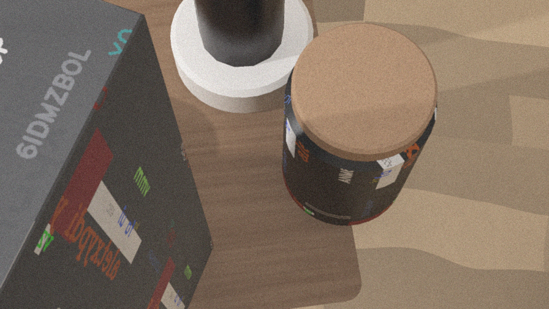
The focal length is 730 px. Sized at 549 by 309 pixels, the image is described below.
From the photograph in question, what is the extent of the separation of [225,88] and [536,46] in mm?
249

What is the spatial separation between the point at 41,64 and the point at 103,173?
0.042 metres

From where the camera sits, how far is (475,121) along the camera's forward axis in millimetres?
547

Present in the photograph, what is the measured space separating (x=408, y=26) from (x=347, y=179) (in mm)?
204

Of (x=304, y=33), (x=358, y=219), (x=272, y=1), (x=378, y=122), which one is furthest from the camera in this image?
(x=304, y=33)

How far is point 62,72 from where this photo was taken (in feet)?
0.733

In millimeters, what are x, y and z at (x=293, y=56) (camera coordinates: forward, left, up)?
(527, -14, 71)

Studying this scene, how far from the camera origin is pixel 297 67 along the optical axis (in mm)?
409

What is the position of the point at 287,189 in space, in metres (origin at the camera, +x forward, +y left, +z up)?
(0.518, -0.009, -0.025)

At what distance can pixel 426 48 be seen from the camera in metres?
0.570

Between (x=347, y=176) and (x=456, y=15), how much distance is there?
22.9 centimetres

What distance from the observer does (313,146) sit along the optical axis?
41.0 cm

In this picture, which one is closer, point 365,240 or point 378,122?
point 378,122

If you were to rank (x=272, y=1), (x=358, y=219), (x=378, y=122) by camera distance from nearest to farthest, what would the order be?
(x=378, y=122)
(x=272, y=1)
(x=358, y=219)

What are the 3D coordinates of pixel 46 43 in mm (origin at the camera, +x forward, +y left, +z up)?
(227, 71, 34)

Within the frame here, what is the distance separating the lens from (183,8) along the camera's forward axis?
541 millimetres

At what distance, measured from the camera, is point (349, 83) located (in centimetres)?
40.5

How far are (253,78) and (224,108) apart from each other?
0.036 metres

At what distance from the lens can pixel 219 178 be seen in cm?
53.0

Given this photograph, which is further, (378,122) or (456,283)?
(456,283)

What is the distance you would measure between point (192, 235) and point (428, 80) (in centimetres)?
16.2

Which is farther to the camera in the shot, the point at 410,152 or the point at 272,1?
the point at 272,1

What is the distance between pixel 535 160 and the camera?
0.536m
